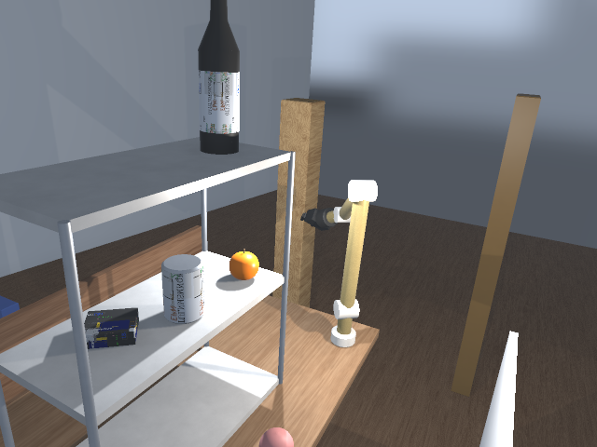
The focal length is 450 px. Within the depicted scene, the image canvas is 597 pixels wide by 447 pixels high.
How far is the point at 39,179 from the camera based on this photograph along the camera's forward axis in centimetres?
64.5

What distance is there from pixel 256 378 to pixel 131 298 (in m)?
0.395

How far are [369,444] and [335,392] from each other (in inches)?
45.58

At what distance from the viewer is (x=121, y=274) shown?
4.210 ft

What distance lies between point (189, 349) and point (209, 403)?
1.088 feet

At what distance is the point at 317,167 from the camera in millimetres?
2094

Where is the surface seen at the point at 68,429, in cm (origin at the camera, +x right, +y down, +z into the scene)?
(-48.9, 43.9, 95.7)

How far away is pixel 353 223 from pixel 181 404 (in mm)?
591

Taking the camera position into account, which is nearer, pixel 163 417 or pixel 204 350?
pixel 163 417

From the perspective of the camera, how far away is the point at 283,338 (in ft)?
3.532

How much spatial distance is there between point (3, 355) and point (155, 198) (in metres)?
0.379

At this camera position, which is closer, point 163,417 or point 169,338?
point 169,338

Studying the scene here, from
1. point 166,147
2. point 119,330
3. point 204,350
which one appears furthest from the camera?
point 204,350

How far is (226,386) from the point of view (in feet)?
3.559

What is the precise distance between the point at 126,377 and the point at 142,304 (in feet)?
0.691

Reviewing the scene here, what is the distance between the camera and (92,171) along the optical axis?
2.288 ft

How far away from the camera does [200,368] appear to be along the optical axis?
3.737 ft

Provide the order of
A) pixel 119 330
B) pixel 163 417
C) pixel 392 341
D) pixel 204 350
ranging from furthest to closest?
pixel 392 341 → pixel 204 350 → pixel 163 417 → pixel 119 330

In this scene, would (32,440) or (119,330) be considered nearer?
(119,330)

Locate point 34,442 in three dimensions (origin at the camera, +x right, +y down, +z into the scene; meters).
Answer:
(-0.539, 0.450, 0.921)

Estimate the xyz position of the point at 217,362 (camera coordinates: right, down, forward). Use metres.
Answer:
(-0.208, 0.360, 1.163)

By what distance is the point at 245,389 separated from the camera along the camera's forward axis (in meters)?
1.077

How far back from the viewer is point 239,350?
1241mm
